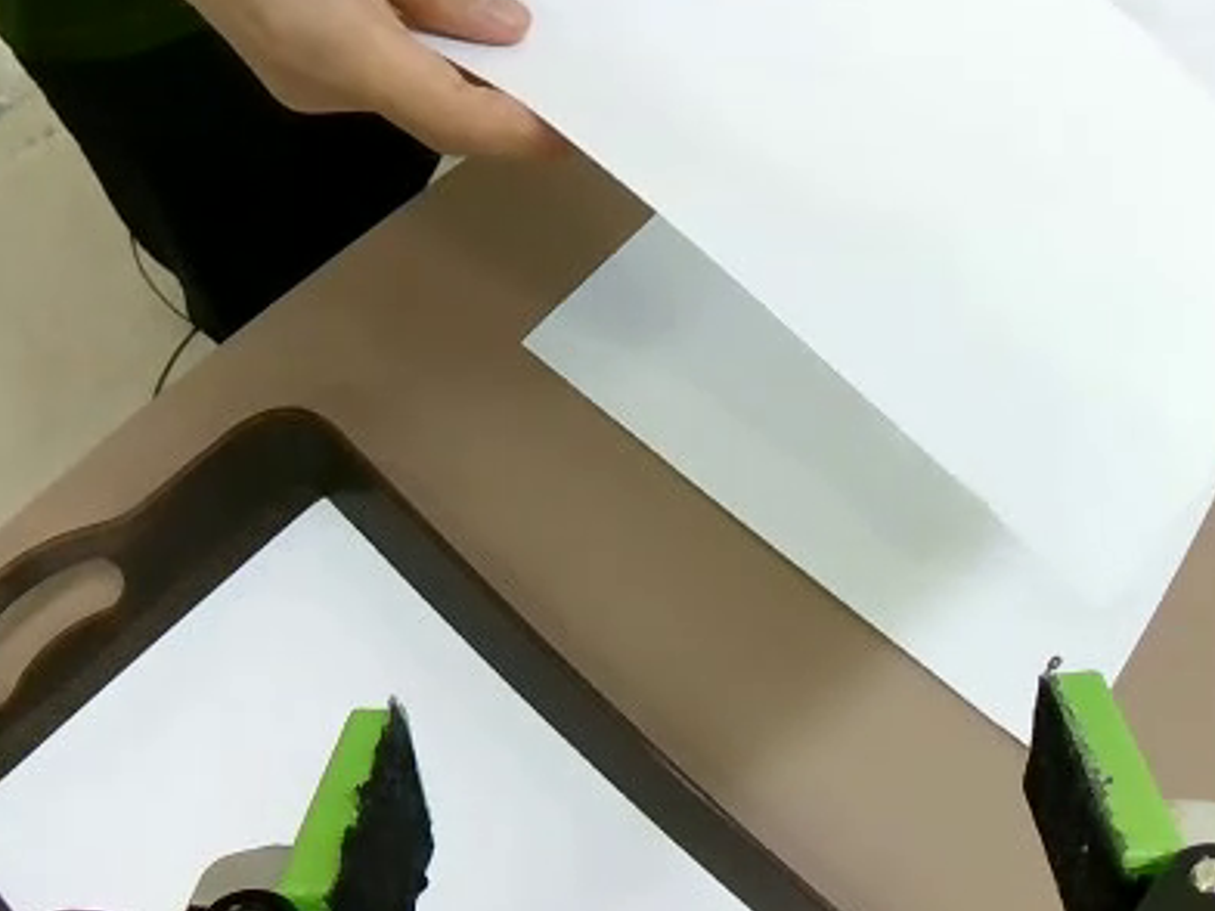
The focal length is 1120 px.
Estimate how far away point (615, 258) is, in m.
0.508
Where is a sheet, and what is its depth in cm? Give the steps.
Position in the image: (655, 339)
Edge pixels: (556, 313), (1149, 622)
Size in the image = √((1149 - 556)² + (622 - 313)²) = 669 px
Actual size ≈ 30.4 cm
Distance = focal length · actual size / size in the image = 1120 · 30.4 / 669 = 50.9 cm
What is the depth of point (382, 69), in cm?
27.4
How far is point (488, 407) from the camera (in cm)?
46.7
